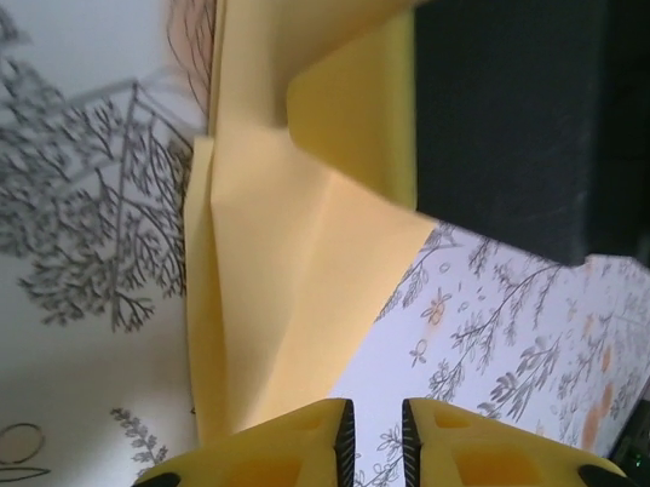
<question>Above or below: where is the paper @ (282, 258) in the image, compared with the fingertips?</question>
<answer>above</answer>
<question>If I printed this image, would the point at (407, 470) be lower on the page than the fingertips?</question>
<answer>yes</answer>
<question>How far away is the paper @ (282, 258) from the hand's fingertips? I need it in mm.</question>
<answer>47</answer>
